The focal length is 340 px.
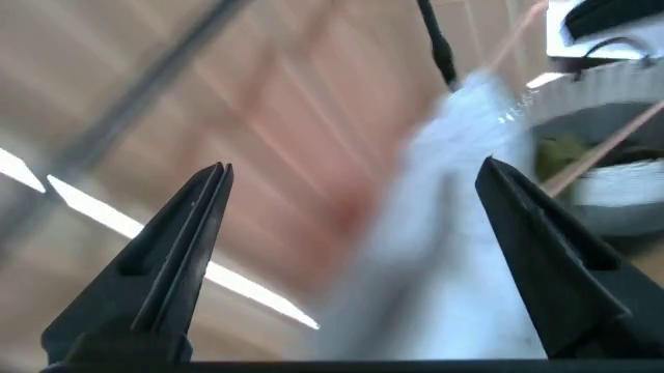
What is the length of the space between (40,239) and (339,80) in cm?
61.4

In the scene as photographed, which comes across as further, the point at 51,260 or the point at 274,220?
the point at 274,220

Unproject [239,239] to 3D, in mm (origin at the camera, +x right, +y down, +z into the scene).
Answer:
(-184, 114, 698)

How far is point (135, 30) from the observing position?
0.489 m

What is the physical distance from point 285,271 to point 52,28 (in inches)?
23.93

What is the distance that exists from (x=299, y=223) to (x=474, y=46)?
0.782 meters

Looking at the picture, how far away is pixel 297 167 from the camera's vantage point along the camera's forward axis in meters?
0.771

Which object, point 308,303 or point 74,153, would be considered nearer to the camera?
point 74,153

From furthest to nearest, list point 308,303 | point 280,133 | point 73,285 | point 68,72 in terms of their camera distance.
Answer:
point 308,303 → point 280,133 → point 73,285 → point 68,72

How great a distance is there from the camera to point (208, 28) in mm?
545

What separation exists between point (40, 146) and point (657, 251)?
137.5 cm

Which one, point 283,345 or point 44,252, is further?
point 283,345

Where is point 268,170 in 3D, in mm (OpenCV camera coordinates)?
(-120, -30, 678)

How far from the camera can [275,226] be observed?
0.752m

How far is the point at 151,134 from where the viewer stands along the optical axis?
53.6 cm

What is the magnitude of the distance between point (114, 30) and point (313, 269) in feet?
2.165

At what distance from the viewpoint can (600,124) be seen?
95.5 centimetres

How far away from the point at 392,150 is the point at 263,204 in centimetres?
43.1

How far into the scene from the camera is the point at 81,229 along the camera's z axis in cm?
48.7

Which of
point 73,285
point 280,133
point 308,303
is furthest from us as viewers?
point 308,303

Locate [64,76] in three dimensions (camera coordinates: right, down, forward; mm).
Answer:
(-355, -147, 452)

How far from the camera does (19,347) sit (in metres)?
0.484

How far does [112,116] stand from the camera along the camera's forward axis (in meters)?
0.499
